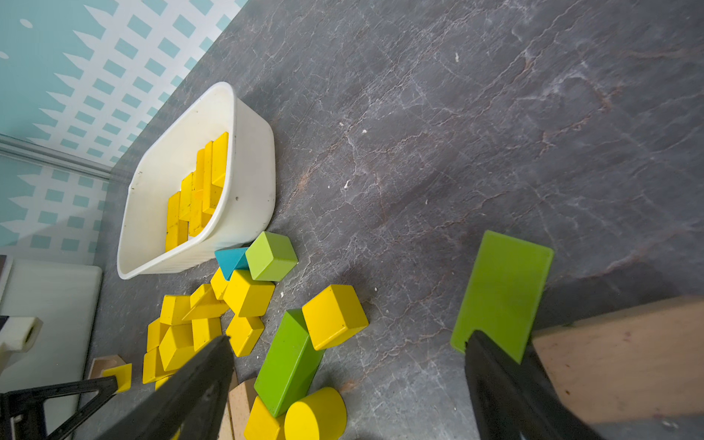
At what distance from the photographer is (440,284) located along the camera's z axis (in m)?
0.164

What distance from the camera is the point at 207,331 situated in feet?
0.870

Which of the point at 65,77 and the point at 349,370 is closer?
the point at 349,370

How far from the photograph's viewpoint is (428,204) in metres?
0.178

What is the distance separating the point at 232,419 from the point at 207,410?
181 millimetres

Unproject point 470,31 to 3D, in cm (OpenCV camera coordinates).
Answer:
(8.9, -13.2, 18.7)

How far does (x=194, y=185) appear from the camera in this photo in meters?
0.344

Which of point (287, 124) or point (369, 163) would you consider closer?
point (369, 163)

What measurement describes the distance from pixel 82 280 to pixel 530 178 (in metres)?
0.751

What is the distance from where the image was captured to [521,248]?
120mm

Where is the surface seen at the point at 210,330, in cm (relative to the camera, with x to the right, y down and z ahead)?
(-15.1, 10.9, 26.7)

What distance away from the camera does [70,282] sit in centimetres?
48.0

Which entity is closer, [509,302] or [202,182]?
[509,302]

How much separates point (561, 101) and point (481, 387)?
15.4cm

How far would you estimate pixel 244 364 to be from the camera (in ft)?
0.803

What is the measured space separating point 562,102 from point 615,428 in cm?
15.2

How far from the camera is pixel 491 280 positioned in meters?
0.124
